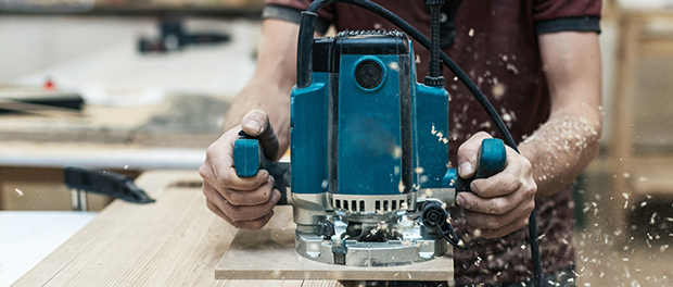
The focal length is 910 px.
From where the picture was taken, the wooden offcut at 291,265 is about 0.974m away.
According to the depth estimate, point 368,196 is 0.930m from the camera.
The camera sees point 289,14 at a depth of 1.336m.
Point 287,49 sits 1.357m from the camera.
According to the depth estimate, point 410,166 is 0.933m from the camera.
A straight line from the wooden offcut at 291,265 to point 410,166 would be 0.169m long.
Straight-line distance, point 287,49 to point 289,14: 0.053m.
